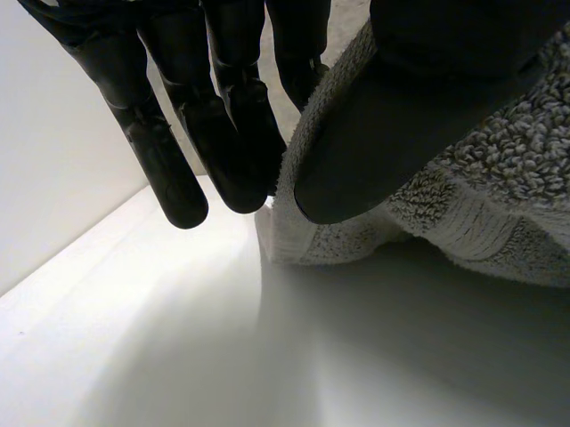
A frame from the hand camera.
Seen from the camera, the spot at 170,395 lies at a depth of 20.6 centimeters.
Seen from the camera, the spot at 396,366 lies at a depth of 19.7 centimeters.
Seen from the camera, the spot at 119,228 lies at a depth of 41.7 centimeters.
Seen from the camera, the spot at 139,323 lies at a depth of 26.5 centimeters.
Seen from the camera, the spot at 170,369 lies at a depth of 22.4 centimeters.
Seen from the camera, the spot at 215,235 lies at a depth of 37.0 centimeters.
